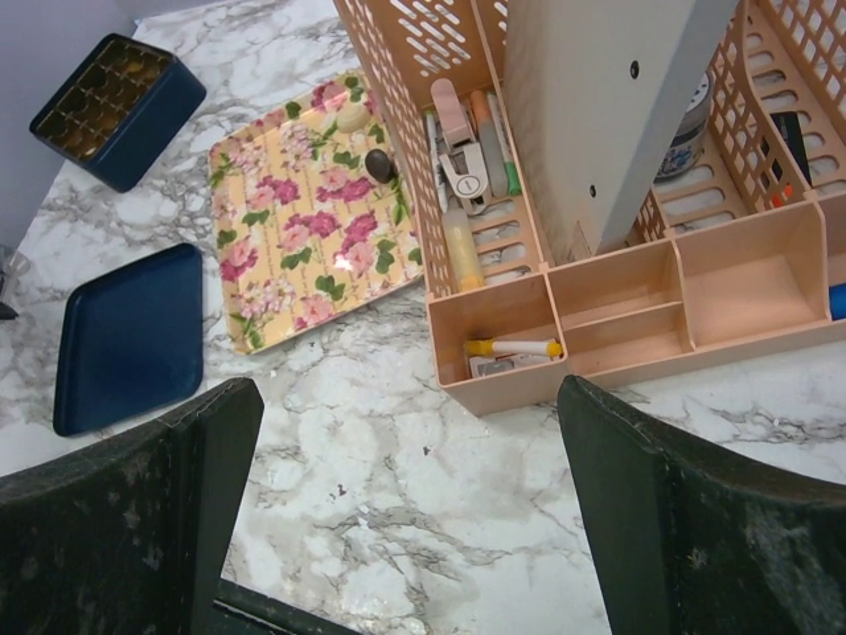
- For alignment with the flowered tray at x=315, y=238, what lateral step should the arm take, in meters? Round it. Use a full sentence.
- The horizontal offset in the image from the tool tip to the flowered tray at x=315, y=238 is 0.11 meters to the left.
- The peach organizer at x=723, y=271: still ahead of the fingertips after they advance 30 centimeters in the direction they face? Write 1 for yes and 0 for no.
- 0
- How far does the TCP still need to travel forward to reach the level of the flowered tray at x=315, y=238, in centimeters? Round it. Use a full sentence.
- The remaining forward travel before the fingers are even with the flowered tray at x=315, y=238 is 32 centimeters.
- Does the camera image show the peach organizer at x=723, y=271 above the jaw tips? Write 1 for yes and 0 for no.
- 1.
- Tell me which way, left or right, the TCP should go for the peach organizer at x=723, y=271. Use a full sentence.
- The lateral correction needed for the peach organizer at x=723, y=271 is to the right.
